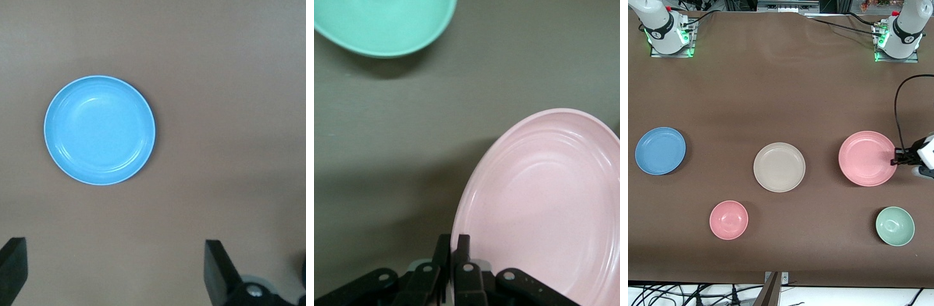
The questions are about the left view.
Looking at this frame, how far are the fingertips from the blue plate at [98, 128]? Roughly is fine. Say it as you would aloud.
Forty-one centimetres.
